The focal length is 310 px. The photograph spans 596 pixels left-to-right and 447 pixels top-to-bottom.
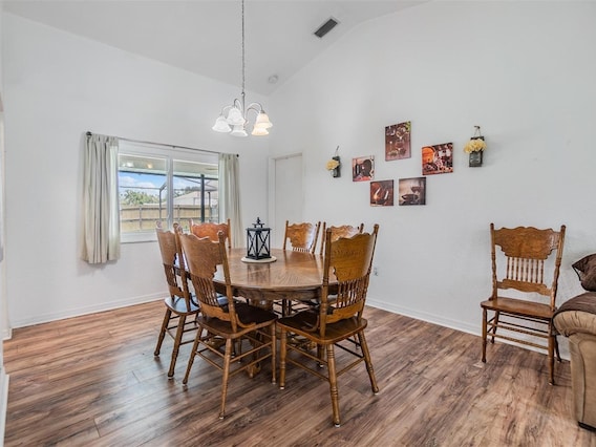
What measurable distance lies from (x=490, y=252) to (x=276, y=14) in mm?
3417

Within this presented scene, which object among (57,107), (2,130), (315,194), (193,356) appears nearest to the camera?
(193,356)

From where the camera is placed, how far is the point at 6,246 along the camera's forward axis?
3.12m

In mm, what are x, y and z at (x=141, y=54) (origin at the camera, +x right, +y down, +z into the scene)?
(-1933, -2093, 3828)

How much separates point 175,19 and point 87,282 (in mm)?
3124

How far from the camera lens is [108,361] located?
246cm

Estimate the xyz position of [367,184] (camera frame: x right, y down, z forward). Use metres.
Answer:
(0.88, -0.50, 3.86)

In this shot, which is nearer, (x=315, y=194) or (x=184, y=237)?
(x=184, y=237)

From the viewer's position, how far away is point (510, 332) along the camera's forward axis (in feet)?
9.14

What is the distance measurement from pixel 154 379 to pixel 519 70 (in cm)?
389

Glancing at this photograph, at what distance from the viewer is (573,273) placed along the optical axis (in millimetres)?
2456

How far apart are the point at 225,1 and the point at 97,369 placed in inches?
143

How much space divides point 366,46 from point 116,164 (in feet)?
11.0

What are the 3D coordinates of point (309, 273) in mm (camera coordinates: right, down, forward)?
(76, 334, 2058)

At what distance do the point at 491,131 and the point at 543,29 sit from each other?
86cm

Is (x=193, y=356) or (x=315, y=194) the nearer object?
(x=193, y=356)

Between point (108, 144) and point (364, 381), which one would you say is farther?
point (108, 144)

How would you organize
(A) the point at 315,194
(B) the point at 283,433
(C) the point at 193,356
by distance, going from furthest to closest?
(A) the point at 315,194 → (C) the point at 193,356 → (B) the point at 283,433

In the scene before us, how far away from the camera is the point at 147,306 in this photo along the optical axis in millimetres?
3838

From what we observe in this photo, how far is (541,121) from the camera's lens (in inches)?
102

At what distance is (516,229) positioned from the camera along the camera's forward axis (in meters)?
2.53

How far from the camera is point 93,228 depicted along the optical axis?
351 centimetres

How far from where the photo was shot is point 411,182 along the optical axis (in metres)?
3.44
